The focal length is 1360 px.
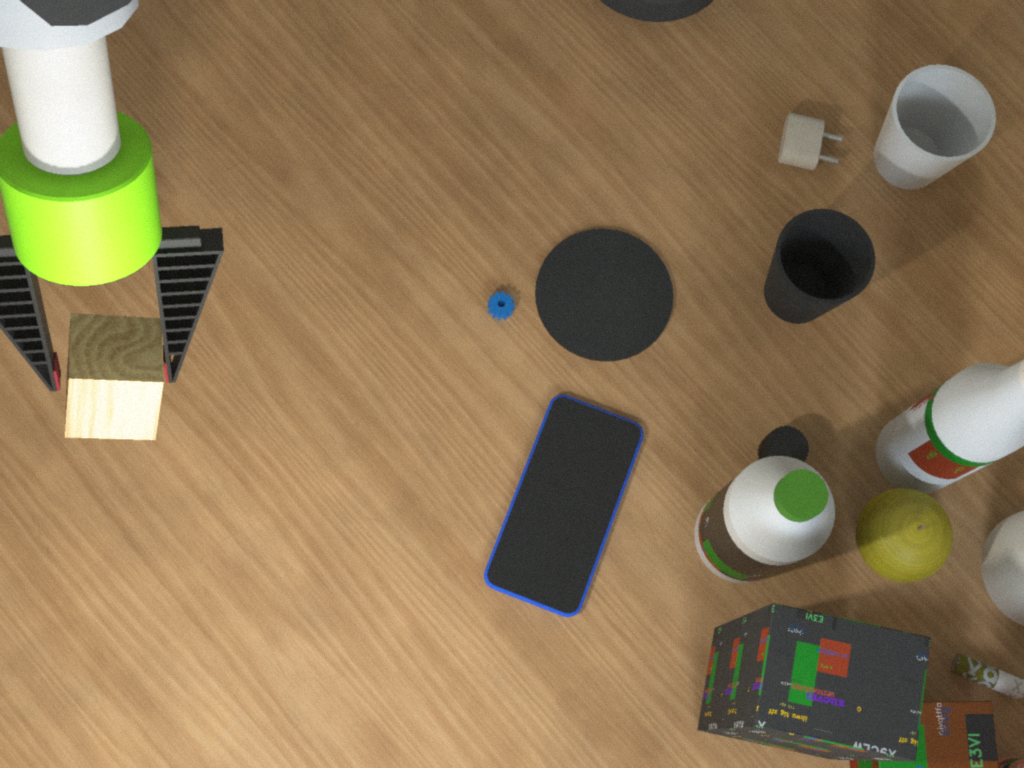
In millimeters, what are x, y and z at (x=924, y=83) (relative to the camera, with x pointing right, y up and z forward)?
(304, 222, 1005)

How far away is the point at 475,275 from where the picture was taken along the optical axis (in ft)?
3.312

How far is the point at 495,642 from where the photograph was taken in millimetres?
941

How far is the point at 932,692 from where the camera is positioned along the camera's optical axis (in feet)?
3.117

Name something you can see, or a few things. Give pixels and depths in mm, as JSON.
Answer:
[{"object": "gear", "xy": [501, 301], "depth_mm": 997}, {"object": "cap", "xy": [784, 444], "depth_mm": 965}]

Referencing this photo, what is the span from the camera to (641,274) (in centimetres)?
101.3

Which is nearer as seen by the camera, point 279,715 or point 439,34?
point 279,715

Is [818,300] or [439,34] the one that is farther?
[439,34]

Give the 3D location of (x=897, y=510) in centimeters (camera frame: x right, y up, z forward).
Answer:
(26.2, -8.6, 92.5)

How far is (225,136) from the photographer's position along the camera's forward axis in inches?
40.41

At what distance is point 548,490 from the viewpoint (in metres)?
0.963

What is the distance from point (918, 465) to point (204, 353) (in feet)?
1.666

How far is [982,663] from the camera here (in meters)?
0.947

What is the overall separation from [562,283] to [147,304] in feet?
0.994

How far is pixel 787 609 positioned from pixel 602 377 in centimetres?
26.4

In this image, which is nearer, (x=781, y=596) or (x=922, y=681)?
(x=922, y=681)

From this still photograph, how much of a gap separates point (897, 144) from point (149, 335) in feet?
1.835

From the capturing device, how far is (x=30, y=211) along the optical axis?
608 millimetres
